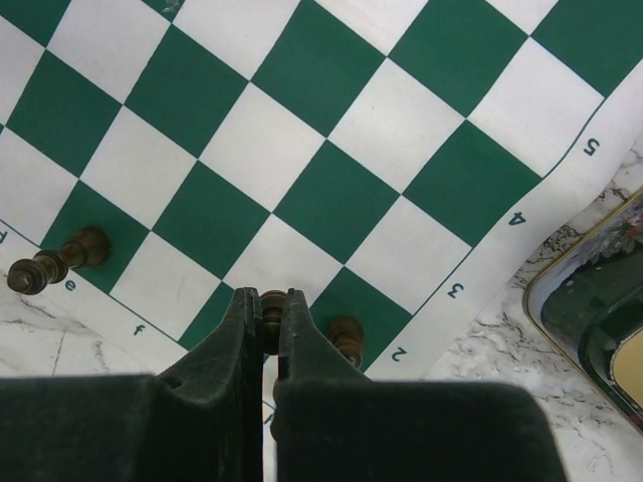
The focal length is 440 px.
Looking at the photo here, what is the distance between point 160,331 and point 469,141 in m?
0.15

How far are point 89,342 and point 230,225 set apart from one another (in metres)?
0.09

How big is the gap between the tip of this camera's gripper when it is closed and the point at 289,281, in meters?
0.04

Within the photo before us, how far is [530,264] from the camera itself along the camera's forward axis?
0.604 ft

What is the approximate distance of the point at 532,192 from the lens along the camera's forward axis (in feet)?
0.58

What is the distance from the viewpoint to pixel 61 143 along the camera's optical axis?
0.17 meters

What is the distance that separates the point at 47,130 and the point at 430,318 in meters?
0.18

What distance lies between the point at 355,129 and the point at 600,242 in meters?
0.10

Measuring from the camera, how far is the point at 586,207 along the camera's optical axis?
176 millimetres

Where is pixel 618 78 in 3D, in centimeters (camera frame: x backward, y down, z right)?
(-16.7, -6.0, 10.9)

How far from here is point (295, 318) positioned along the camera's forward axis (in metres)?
0.11

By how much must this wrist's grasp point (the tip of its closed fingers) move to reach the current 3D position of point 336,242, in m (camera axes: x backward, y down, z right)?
(-0.033, -0.019, 0.021)

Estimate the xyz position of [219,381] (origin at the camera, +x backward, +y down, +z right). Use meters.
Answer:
(-0.072, 0.024, -0.017)

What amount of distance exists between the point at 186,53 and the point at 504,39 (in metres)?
0.12

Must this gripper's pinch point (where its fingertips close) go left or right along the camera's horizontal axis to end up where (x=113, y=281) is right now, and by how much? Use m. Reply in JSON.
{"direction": "left", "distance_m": 0.077}

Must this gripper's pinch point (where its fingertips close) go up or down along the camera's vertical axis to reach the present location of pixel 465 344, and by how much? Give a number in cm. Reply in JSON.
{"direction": "down", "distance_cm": 2.5}

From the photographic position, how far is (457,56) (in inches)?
6.48

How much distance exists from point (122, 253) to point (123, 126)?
5.4 centimetres

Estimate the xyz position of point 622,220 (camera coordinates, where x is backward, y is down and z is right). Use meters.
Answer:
(-0.172, -0.008, 0.114)

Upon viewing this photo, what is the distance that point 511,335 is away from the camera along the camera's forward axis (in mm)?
191

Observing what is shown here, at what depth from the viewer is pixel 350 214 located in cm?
17.9

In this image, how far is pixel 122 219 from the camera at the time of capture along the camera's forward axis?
18.0 centimetres
